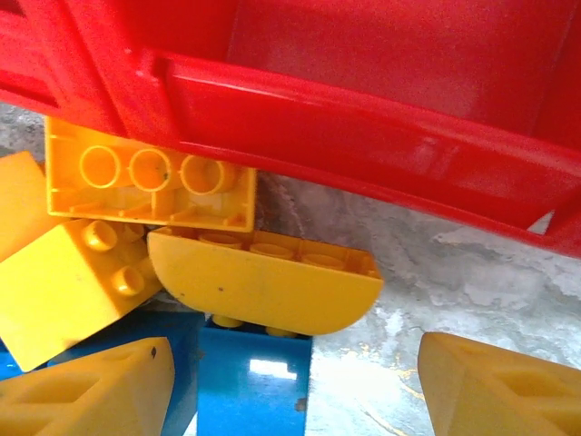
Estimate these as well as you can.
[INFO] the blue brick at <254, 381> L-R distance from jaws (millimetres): left by 11
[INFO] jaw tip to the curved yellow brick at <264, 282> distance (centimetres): 2
